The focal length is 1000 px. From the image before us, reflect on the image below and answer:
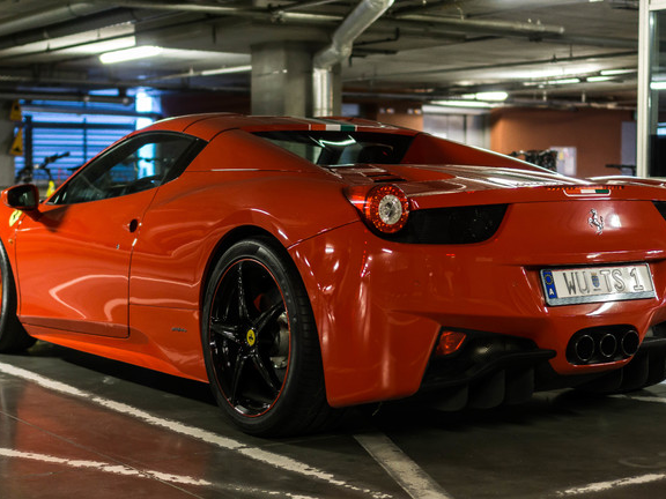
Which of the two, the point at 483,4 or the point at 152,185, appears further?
the point at 483,4

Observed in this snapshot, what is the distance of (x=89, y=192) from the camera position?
493cm

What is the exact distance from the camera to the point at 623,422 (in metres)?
4.00

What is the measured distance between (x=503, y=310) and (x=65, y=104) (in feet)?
107

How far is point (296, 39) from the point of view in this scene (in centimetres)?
1836

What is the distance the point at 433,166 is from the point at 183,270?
3.55 ft

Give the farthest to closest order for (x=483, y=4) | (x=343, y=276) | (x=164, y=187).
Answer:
(x=483, y=4) → (x=164, y=187) → (x=343, y=276)

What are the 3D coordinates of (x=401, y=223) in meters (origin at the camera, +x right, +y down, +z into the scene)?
(0.22, -0.09, 3.27)

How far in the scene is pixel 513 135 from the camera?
38.7 meters

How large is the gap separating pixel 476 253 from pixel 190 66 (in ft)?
80.8

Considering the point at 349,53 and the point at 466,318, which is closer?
the point at 466,318

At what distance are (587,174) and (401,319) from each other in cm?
3675

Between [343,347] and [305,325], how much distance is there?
0.18 meters

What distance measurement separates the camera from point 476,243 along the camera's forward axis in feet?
11.0

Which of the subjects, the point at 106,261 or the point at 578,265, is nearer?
the point at 578,265

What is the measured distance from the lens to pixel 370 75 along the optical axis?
29.2m

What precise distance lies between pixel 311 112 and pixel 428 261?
15.2 m

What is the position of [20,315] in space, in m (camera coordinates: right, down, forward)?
(-1.68, 0.36, 5.36)

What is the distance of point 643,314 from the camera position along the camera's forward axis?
11.8 feet

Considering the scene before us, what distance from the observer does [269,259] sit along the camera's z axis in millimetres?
3543

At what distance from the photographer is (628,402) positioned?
440cm

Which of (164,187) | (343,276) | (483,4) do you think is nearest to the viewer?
(343,276)

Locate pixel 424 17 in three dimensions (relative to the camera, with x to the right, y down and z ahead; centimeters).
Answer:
(147, -372, 1602)
